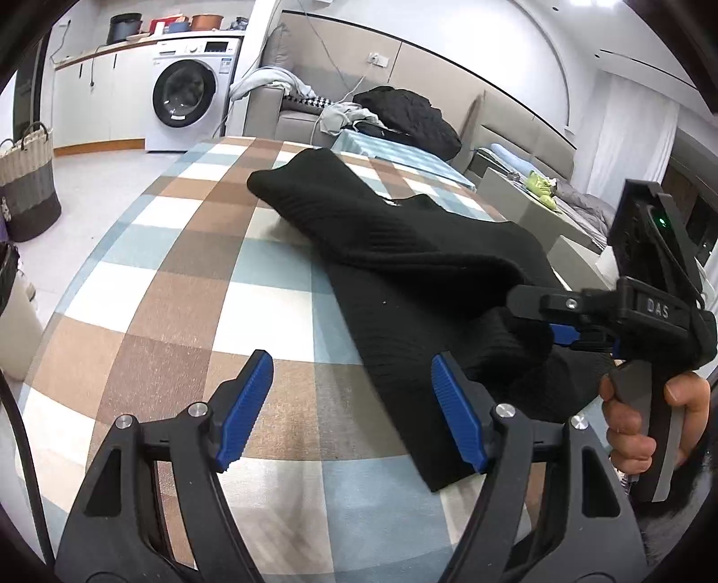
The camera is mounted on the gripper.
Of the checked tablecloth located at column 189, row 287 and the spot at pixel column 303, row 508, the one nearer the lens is the spot at pixel column 303, row 508.
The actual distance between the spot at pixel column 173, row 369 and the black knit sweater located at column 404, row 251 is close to 20.2 centimeters.
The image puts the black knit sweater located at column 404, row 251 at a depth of 23.2 centimeters.
